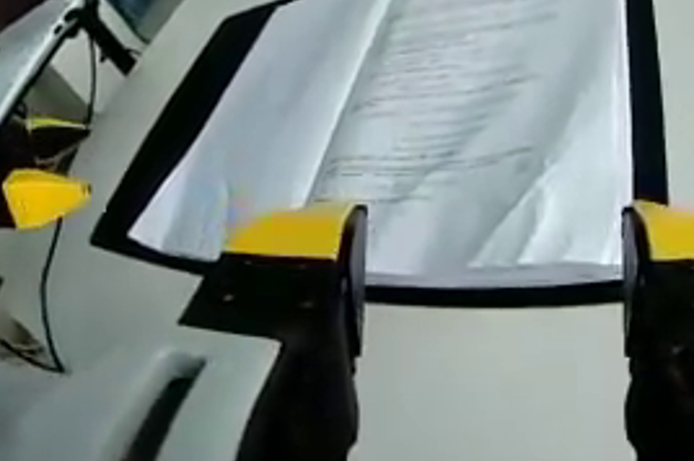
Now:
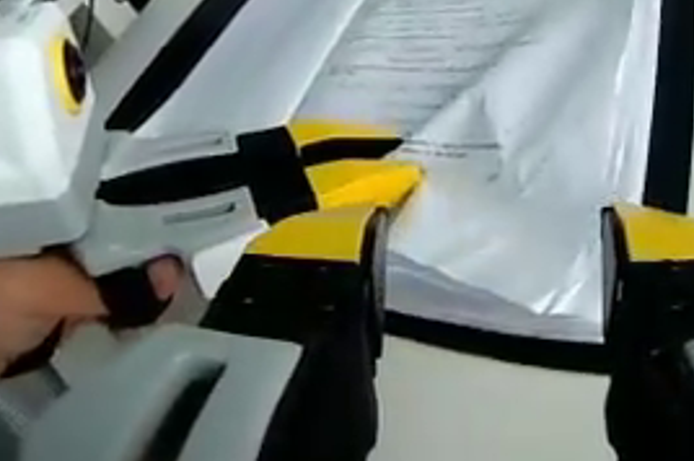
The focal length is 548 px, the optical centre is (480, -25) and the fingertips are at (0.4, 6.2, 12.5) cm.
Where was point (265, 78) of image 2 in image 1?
[291, 118]
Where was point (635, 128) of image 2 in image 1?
[627, 125]
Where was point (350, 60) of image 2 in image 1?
[369, 95]
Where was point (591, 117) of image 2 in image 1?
[598, 118]
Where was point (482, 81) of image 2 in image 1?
[495, 102]
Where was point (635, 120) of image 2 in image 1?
[626, 119]
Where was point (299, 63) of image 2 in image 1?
[322, 103]
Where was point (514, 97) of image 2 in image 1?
[527, 112]
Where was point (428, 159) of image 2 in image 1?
[461, 172]
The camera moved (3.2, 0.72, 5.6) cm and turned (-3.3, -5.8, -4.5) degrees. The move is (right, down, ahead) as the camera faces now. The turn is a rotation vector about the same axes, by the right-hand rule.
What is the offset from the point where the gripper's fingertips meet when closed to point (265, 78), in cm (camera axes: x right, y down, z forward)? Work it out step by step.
Match in image 1: (291, 118)
Lens distortion: large, but it mostly cancels out here
Corrected for the turn = (291, 118) rotated by (3.3, 5.8, 4.5) degrees = (344, 69)
Disparity in x = 344 - 265 = 79 px
Pixels from centre = 344 - 480 = -136 px
Depth = (focal length * move right - pixels from centre * move ahead) / disparity = (548 * 3.2 - (-136) * 5.6) / 79 = (1753.6 - (-761.6)) / 79 = 2515.2 / 79 = 31.8 cm
Right of the camera ≈ -13.4 cm
Down from the camera ≈ 6.5 cm
Offset = (right, down, depth) - fingertips = (-13.4, 6.5, 31.8) - (0.4, 6.2, 12.5) = (-13.8, 0.3, 19.3) cm
Is that point where the fingertips would close? no
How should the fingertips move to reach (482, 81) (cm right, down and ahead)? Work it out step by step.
Match in image 1: (495, 102)
Lens distortion: small
Corrected for the turn = (495, 102) rotated by (3.3, 5.8, 4.5) degrees = (542, 73)
Disparity in x = 542 - 482 = 60 px
Pixels from centre = 542 - 480 = 62 px
Depth = (focal length * move right - pixels from centre * move ahead) / disparity = (548 * 3.2 - 62 * 5.6) / 60 = (1753.6 - 347.2) / 60 = 1406.4 / 60 = 23.4 cm
Right of the camera = (x - centre x) * depth / focal length = (482 - 480) * 23.4 / 548 = 0.1 cm
Down from the camera = (y - centre y) * depth / focal length = (81 - (-25)) * 23.4 / 548 = 4.5 cm
Offset = (right, down, depth) - fingertips = (0.1, 4.5, 23.4) - (0.4, 6.2, 12.5) = (-0.3, -1.7, 10.9) cm
Is that point where the fingertips would close? no
